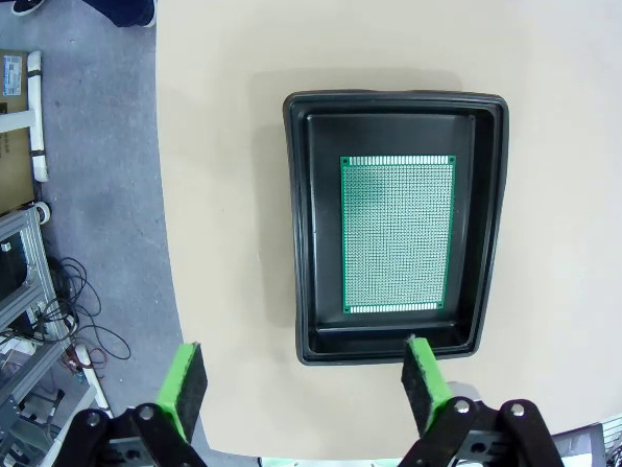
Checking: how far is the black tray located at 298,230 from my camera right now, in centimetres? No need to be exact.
I'd say 23 cm.
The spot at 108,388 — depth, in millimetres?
About 1506 mm from the camera.
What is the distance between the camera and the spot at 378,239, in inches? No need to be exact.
10 in or so.
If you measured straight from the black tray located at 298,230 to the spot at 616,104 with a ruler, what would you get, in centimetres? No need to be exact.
My estimate is 28 cm.
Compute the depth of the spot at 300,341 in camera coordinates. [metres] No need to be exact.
That's 0.26 m.
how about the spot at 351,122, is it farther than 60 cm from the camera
No.
